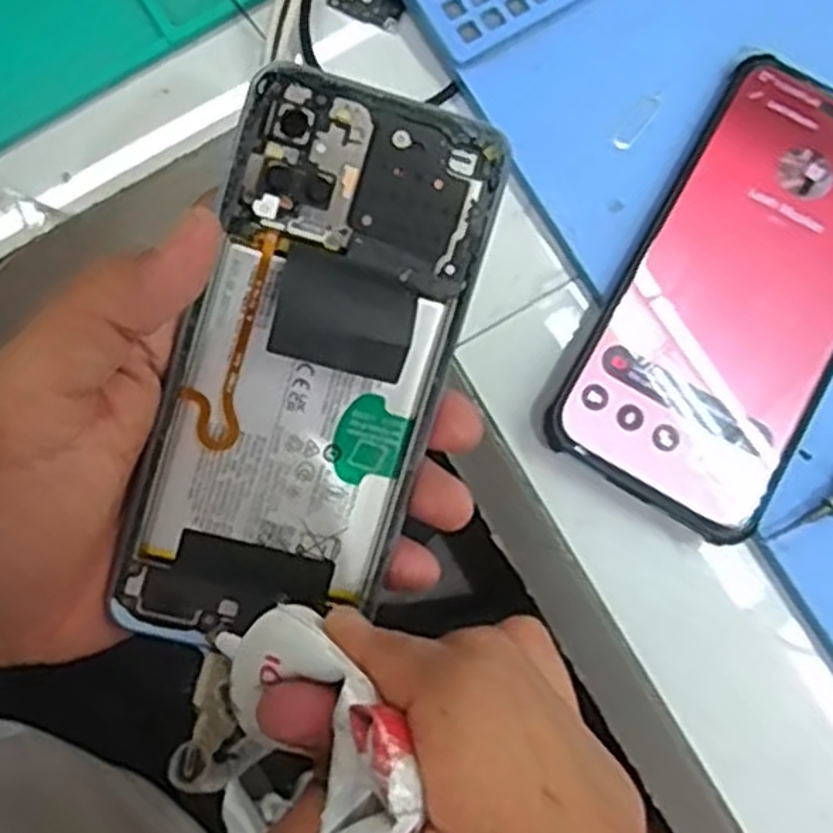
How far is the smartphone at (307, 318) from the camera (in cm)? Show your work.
Edge pixels: (361, 83), (191, 646)
Physical size across the view ~ 16.1 cm
Apparent size = sqrt((361 - 191)**2 + (646 - 83)**2) = 588 px
Focal length ~ 940 px
Distance = focal length * physical size / apparent size = 940 * 16.1 / 588 = 25.7 cm
